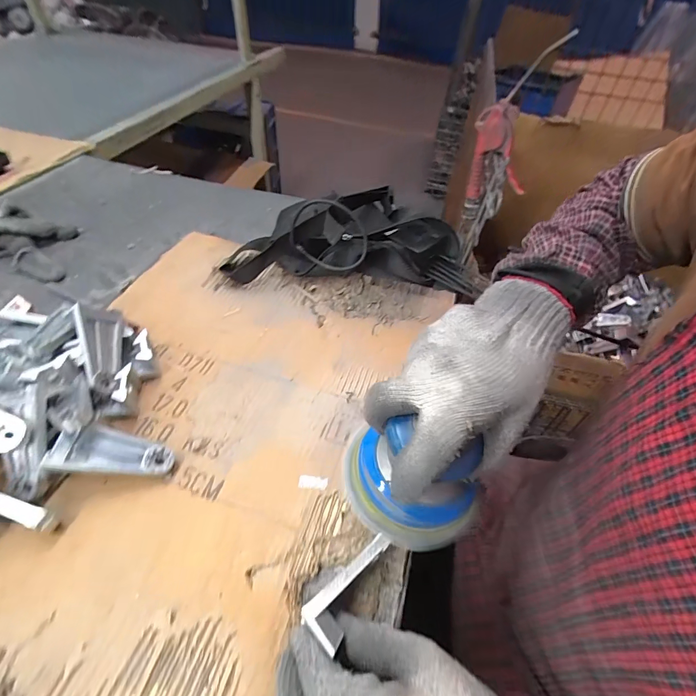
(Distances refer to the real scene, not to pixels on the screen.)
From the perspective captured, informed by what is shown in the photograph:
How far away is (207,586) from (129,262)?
45.0 centimetres

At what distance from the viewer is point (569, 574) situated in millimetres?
270

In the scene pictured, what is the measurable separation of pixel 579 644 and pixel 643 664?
0.076 meters

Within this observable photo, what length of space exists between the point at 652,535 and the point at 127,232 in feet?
2.309

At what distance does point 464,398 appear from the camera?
0.798 feet

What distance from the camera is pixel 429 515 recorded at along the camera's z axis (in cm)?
28.4

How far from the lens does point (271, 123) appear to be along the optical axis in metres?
1.910

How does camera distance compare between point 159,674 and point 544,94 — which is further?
point 544,94

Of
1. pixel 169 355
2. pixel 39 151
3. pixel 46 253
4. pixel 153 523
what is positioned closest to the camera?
pixel 153 523

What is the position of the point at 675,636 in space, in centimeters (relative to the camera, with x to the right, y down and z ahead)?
(15.6, 13.8, 17.6)

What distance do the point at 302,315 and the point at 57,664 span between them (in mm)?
372

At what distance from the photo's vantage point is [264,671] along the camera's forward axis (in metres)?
0.248

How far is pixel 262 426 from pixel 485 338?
0.748 feet

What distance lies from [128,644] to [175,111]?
106.4 cm

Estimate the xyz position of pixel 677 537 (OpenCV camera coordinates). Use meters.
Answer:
(0.163, 0.094, 0.182)

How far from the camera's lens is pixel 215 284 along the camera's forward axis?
0.502 m

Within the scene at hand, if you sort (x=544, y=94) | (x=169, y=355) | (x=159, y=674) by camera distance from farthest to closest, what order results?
(x=544, y=94) → (x=169, y=355) → (x=159, y=674)

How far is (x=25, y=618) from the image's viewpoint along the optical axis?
0.261 metres

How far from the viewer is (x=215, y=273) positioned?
509mm

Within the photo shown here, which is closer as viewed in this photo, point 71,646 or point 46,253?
point 71,646

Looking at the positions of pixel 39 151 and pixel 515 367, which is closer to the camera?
pixel 515 367

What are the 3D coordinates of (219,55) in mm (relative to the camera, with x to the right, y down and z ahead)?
(-376, -854, 1074)

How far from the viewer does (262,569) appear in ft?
0.950
